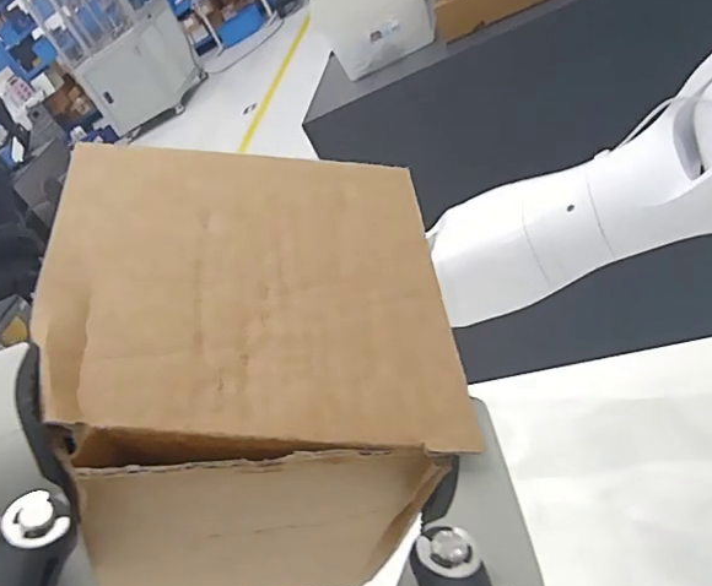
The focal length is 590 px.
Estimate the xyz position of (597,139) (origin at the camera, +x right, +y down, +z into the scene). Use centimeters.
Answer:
(42.6, -26.9, 120.1)

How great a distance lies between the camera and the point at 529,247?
0.510 metres

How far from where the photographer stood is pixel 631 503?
2.036ft

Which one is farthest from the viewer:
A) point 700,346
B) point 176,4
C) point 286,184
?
point 176,4

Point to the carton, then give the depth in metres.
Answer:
[251, 384], 0.103 metres

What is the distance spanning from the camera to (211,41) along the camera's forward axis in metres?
7.392

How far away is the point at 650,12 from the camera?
107.3 cm

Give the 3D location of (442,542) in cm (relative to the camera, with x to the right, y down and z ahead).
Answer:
(1.4, 3.9, 9.0)

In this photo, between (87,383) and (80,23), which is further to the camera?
(80,23)

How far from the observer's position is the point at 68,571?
77 mm

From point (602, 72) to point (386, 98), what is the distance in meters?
0.359

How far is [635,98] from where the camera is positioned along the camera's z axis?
1.153 metres

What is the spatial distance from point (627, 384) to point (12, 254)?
12.355 ft

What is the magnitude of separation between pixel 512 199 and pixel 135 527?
1.551ft

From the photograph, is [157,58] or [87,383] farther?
[157,58]

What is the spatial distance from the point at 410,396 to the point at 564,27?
1.128 metres

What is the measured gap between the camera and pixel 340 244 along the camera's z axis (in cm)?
13.0

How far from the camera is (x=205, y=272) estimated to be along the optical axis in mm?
117
